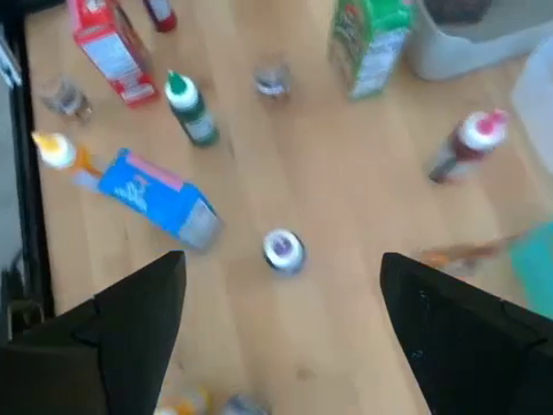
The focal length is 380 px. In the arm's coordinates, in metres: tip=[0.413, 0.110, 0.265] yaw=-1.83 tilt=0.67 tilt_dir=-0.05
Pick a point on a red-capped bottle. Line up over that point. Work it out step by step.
Red-capped bottle: pixel (159, 16)
Going straight down, the gripper lands at: (306, 303)
Offset right in the picture ≈ -0.166 m
Offset up in the picture ≈ 0.342 m
Picture right, in the arm's axes = (cos(yaw), sin(yaw)) = (cos(-1.83), sin(-1.83)) = (-0.256, -0.967)
Picture up, in the arm's axes = (-sin(yaw), cos(yaw)) = (0.967, -0.256)
Move = offset right * picture right + offset up * picture up = -0.166 * (-0.256, -0.967) + 0.342 * (0.967, -0.256) = (0.373, 0.073) m
Target = tip + move = (0.413, 0.110) + (0.373, 0.073) = (0.786, 0.183) m
Distance to move = sqrt(0.373^2 + 0.073^2) = 0.380 m
Lined up already (within 0.02 m)? 0.380 >= 0.02, so no
